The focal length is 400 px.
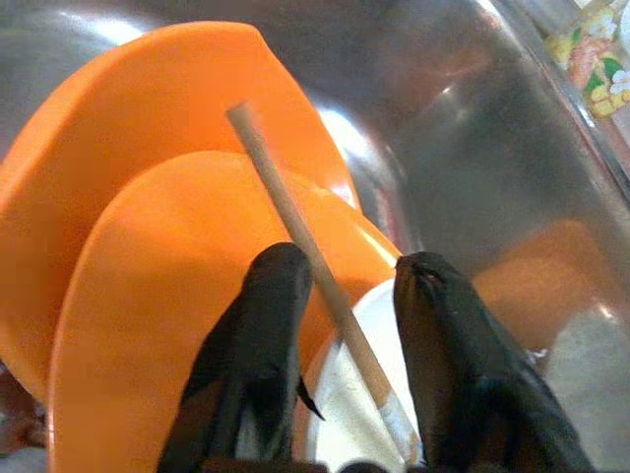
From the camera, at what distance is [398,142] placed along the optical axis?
324 millimetres

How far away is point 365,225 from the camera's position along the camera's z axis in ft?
0.71

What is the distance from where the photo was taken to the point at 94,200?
0.14 meters

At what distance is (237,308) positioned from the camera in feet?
0.24

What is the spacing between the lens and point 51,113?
0.13 metres

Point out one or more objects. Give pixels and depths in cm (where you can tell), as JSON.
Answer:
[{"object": "slim wooden stick", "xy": [294, 236]}, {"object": "orange plates", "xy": [149, 226], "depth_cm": 15.7}]

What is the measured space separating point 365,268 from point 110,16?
0.21 m

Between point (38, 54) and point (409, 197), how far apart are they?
261 millimetres

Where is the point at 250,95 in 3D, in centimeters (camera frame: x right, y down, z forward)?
(-3.3, -6.9, 18.8)

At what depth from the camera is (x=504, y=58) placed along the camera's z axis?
0.27m

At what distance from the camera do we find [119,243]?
147 millimetres

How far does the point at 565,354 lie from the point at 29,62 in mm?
330

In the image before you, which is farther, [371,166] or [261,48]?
[371,166]

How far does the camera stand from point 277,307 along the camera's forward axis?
0.07 m

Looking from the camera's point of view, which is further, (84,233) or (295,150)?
(295,150)

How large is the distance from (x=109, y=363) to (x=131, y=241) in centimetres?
4.5

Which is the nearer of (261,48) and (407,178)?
(261,48)

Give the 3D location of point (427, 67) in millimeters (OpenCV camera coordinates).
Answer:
(80, -126, 288)
